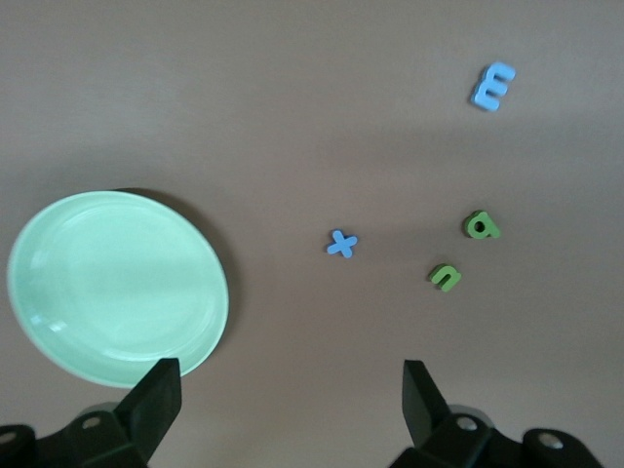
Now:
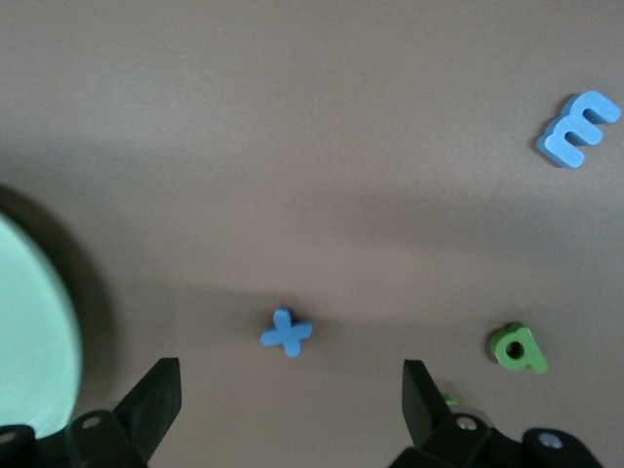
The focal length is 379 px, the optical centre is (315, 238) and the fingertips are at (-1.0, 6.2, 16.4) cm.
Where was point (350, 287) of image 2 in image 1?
[375, 207]
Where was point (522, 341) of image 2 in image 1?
[482, 220]
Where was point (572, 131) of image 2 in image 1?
[489, 88]
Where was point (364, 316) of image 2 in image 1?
[386, 224]
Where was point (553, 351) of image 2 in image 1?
[503, 223]
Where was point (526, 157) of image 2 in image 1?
[466, 108]
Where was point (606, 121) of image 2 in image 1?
[508, 79]
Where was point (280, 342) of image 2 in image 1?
[339, 250]
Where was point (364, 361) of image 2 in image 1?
[391, 252]
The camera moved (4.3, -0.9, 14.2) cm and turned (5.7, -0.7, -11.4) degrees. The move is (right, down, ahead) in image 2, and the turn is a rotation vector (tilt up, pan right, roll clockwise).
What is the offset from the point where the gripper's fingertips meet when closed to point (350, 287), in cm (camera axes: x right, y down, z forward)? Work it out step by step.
Same point in image 1: (375, 207)
Lens distortion: small
With the camera's turn undone = (375, 207) rotated by (-5.7, 0.7, 11.4) degrees = (381, 257)
Disparity in x = 381 − 350 = 31 px
Pixels from centre = 381 − 315 = 66 px
Depth = (focal length × move right − pixels from centre × move ahead) / disparity = (379 × 4.3 − 66 × 14.2) / 31 = (1629.7 − 937.2) / 31 = 692.5 / 31 = 22.3 cm
Right of the camera = (x − centre x) × depth / focal length = (350 − 315) × 22.3 / 379 = 2.1 cm
Down from the camera = (y − centre y) × depth / focal length = (287 − 238) × 22.3 / 379 = 2.9 cm
From the fingertips = (right, down, depth) − fingertips = (2.1, 2.9, 22.3) − (-1.0, 6.2, 16.4) = (3.1, -3.3, 5.9) cm
Would the fingertips close on that exact spot? no
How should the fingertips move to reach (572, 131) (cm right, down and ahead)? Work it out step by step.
Same point in image 1: (489, 88)
Lens distortion: small
With the camera's turn undone = (489, 88) rotated by (-5.7, 0.7, 11.4) degrees = (511, 165)
Disparity in x = 511 − 572 = -61 px
Pixels from centre = 511 − 315 = 196 px
Depth = (focal length × move right − pixels from centre × move ahead) / disparity = (379 × 4.3 − 196 × 14.2) / (-61) = (1629.7 − 2783.2) / (-61) = -1153.5 / (-61) = 18.9 cm
Right of the camera ≈ 13.0 cm
Down from the camera ≈ -5.4 cm
From the fingertips = (right, down, depth) − fingertips = (13.0, -5.4, 18.9) − (-1.0, 6.2, 16.4) = (14.0, -11.6, 2.5) cm
Would the fingertips close on that exact spot? no
